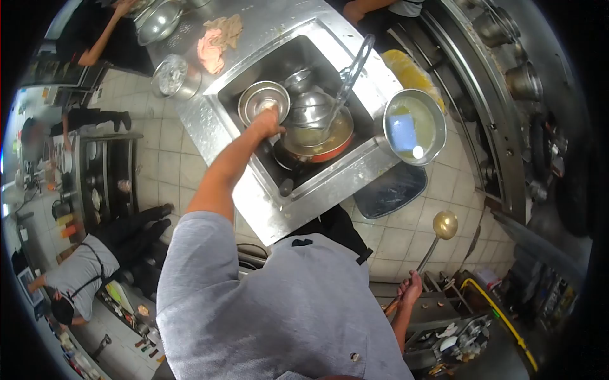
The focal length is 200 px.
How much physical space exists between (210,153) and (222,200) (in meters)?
0.333

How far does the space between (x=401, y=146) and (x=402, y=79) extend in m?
0.563

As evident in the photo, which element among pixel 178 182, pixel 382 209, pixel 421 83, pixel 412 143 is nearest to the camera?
pixel 412 143

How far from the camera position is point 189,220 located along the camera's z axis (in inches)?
9.47

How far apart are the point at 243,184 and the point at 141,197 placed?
186.0 cm

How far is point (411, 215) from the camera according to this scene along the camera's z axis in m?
1.440

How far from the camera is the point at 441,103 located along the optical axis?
73.4 cm

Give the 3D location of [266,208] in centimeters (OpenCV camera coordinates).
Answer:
(-10.4, 6.1, 59.7)

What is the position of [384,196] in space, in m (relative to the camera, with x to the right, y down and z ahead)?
(0.479, 0.040, 1.043)

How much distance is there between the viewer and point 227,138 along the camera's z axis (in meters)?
0.564

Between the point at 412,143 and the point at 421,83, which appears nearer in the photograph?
the point at 412,143

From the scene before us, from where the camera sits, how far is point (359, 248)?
2.164ft

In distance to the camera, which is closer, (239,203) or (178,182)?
(239,203)

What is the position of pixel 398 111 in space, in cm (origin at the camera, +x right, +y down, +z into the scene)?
(26.4, -20.9, 45.2)

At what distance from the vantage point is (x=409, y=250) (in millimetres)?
1543

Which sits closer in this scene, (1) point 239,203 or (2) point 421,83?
(1) point 239,203

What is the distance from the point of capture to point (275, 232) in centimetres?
61.2

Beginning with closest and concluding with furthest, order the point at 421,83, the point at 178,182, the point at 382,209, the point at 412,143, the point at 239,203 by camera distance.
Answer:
the point at 412,143
the point at 239,203
the point at 421,83
the point at 382,209
the point at 178,182

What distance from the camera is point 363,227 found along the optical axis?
1489 mm

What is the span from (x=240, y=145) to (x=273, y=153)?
35.4cm

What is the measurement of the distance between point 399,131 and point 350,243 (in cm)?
41.3

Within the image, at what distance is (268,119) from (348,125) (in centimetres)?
35.0

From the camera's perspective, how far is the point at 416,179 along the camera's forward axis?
971mm
